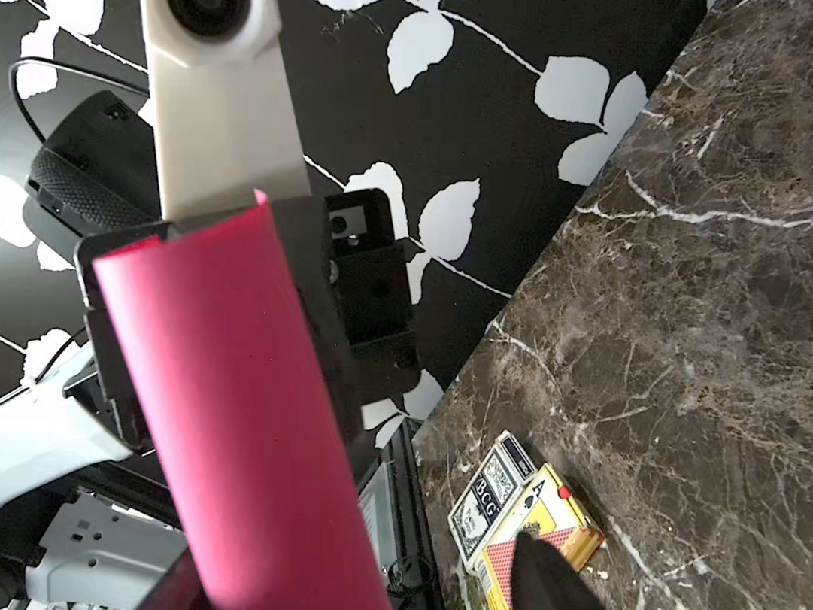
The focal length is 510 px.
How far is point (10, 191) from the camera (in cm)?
63.1
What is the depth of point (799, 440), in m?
0.278
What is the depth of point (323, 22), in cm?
57.9
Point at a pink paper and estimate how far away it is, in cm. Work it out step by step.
Pixel: (265, 456)
Edge pixels: (176, 507), (345, 453)
Size in the image = √((345 - 176)² + (507 - 453)²) = 177 px
True size ≈ 2.7 cm
Distance from the camera = focal length × true size / size in the image = 510 × 2.7 / 177 = 7.8 cm
